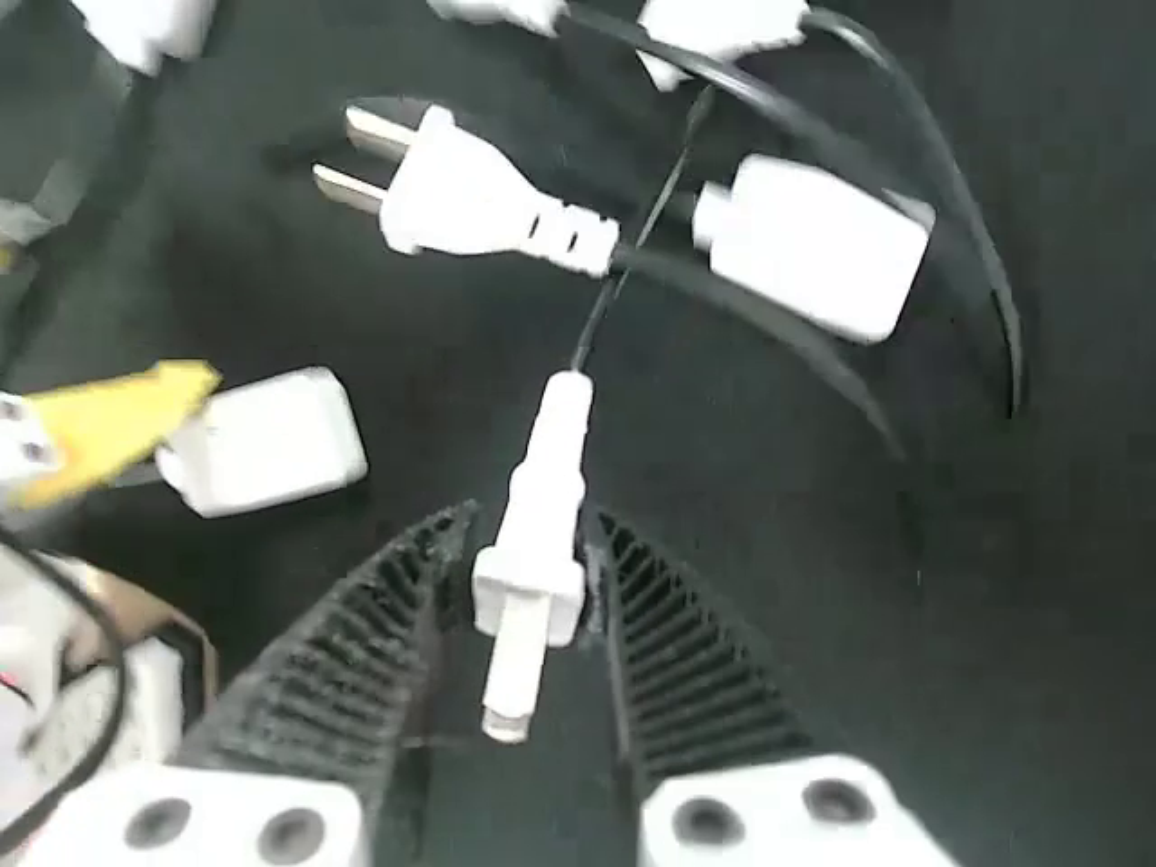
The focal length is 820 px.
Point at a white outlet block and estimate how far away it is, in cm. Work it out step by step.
Pixel: (817, 244)
Edge pixels: (703, 188), (910, 292)
Size in pixels = sqrt((910 - 703)**2 + (292 - 188)**2) = 232 px
Actual size ~ 5.9 cm
Distance = focal length * actual size / size in pixels = 820 * 5.9 / 232 = 20.9 cm
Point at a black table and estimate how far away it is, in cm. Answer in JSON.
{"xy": [1012, 598], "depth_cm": 22.9}
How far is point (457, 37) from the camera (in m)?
0.23
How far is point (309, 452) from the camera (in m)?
0.23
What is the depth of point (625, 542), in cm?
12.4
